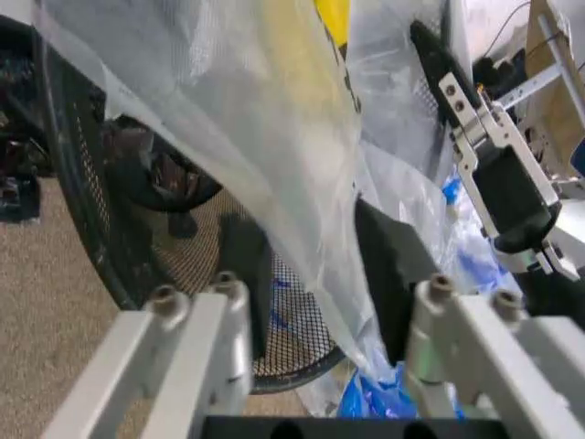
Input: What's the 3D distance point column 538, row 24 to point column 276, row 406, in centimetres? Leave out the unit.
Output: 168.6
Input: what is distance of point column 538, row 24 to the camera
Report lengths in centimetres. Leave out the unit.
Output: 134.5
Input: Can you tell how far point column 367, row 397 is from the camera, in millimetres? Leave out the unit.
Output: 498
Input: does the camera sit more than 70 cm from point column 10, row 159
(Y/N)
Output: N
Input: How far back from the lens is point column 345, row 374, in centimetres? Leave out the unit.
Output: 52.3
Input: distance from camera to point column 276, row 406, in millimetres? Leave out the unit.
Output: 537
